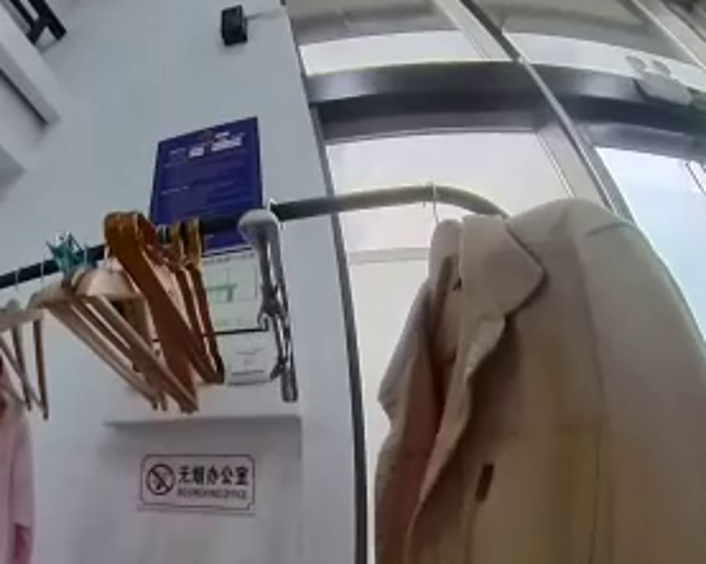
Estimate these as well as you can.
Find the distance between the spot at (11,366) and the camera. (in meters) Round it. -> Depth: 0.51 m.
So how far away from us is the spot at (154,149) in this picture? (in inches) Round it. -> Close to 44 in.
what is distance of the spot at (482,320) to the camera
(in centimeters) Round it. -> Looks like 36 cm.
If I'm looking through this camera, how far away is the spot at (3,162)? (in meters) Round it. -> About 1.12 m.
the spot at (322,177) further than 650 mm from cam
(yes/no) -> yes
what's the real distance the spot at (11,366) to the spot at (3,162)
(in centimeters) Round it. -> approx 112 cm
